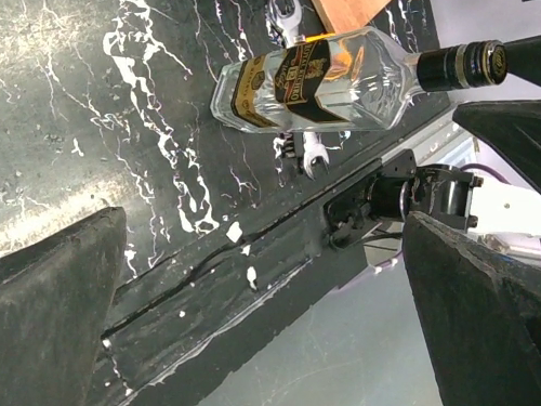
Operator: What's the straight-line gap from fingertip to the bottle at (337,83)? A rough figure will do. Tell me briefly.
Robot: The bottle at (337,83) sits 22 cm from the gripper's fingertips.
